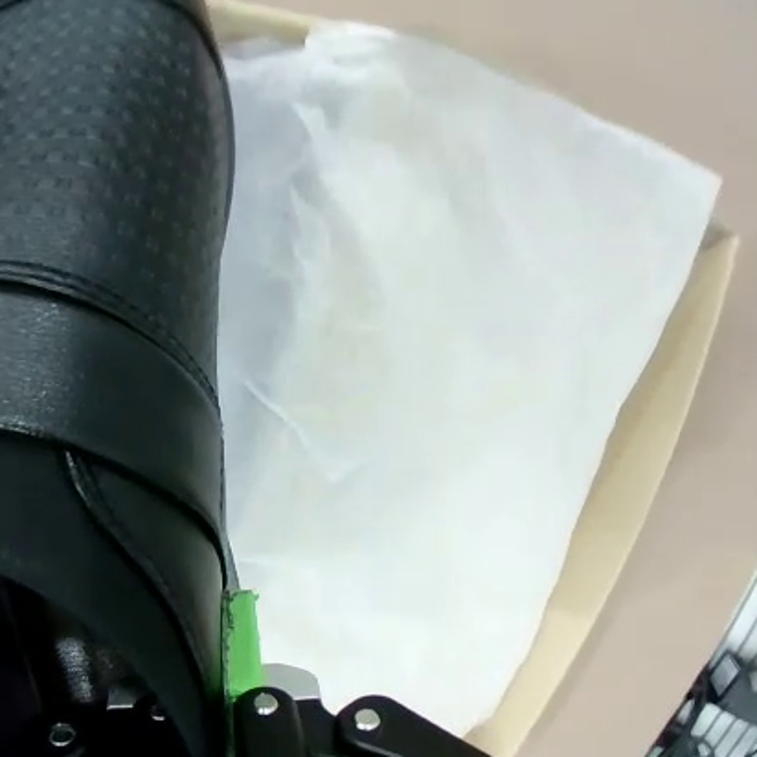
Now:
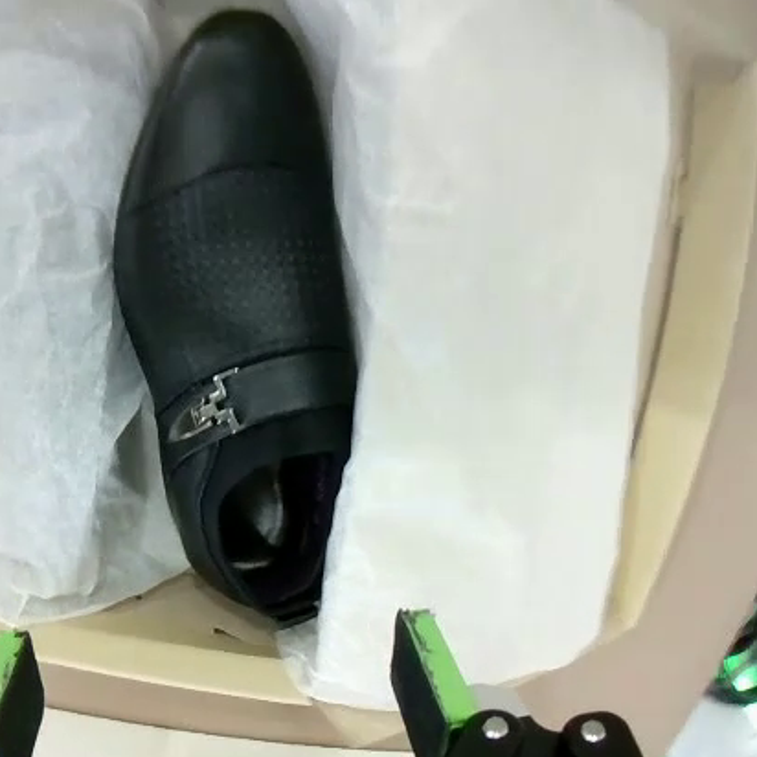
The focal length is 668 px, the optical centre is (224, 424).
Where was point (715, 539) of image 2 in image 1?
[614, 689]
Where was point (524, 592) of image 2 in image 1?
hidden
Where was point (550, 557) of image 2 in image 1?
[424, 689]
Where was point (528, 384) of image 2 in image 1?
[419, 521]
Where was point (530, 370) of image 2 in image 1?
[424, 507]
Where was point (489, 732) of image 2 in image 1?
on the gripper
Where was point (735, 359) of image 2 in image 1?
[663, 516]
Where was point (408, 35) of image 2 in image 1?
[341, 152]
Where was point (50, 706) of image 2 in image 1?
out of view
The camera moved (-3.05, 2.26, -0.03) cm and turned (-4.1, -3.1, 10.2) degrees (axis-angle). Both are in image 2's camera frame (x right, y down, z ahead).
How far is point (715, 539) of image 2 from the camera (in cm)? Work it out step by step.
Match in image 1: (614, 689)
Lens distortion: too large to triangulate
Depth ≈ 37.2 cm
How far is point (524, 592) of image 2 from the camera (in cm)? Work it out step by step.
Match in image 1: hidden, so can't triangulate
Depth ≈ 31.5 cm
